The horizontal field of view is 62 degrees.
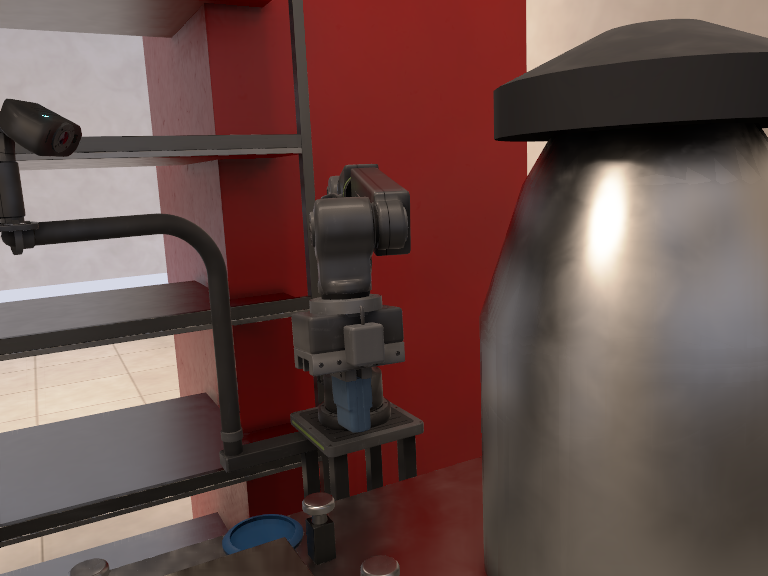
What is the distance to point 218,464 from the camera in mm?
1465

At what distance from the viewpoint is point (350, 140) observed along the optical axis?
5.491 ft

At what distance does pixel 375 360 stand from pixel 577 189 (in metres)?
0.246

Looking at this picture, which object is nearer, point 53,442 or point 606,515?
point 606,515

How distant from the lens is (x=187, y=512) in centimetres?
266.6

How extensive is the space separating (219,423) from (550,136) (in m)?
1.311

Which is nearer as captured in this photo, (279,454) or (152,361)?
(279,454)

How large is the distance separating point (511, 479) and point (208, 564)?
0.338m

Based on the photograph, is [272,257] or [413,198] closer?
[272,257]

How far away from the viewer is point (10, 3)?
1.393 metres

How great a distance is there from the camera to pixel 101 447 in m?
1.591

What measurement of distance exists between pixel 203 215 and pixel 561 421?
1335 mm

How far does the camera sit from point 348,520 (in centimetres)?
88.5

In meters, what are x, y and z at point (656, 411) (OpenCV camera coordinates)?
(0.231, 0.105, 0.544)

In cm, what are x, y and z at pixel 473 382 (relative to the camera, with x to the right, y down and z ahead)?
(27.6, 29.2, 197.9)

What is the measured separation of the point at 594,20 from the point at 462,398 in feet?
5.605

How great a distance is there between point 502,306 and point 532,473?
16.7 centimetres

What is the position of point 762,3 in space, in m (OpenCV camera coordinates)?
(1.209, -0.909, 2.046)

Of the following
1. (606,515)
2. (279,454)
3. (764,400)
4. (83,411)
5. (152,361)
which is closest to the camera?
(764,400)

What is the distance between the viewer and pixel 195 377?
2090 millimetres

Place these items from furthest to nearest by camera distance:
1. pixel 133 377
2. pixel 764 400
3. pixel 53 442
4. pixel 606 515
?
1. pixel 133 377
2. pixel 53 442
3. pixel 606 515
4. pixel 764 400

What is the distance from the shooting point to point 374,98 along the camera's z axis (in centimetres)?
169.1

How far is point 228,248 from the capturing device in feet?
5.108
